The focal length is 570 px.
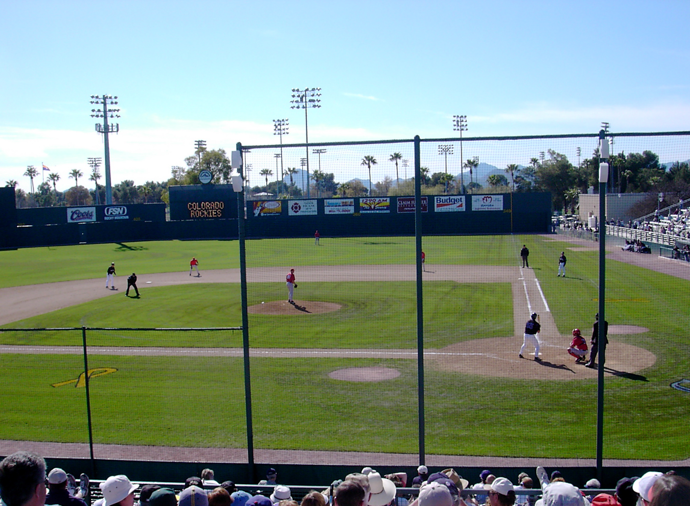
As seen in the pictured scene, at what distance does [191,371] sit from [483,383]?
312 inches

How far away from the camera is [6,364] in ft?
54.5

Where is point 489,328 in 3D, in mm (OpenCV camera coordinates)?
(5344, 2804, 21188)

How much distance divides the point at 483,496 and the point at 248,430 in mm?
3690

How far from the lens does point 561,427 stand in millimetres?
11445

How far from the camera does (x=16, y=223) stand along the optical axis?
191 ft

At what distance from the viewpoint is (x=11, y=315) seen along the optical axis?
1027 inches

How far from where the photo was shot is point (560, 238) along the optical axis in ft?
144

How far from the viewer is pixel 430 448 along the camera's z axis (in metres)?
10.6

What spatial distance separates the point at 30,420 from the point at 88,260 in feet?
133

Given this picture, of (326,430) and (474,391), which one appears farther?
(474,391)

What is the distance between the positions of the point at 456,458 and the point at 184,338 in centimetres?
1288

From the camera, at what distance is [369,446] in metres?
10.8

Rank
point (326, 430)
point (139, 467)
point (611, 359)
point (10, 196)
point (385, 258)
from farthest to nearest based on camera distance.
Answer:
point (10, 196) > point (385, 258) > point (611, 359) > point (326, 430) > point (139, 467)

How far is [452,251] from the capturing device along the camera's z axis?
43500mm

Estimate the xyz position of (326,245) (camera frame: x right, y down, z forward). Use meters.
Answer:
(-0.47, -0.20, 14.66)

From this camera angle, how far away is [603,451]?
10.2 m

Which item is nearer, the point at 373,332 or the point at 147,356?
the point at 147,356

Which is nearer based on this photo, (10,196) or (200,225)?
(10,196)

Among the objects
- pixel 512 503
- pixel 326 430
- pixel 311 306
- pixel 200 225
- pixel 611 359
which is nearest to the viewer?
pixel 512 503

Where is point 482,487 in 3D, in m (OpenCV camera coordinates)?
(1.59, 2.71, 6.59)

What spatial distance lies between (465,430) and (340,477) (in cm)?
353

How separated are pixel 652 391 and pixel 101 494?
1209cm
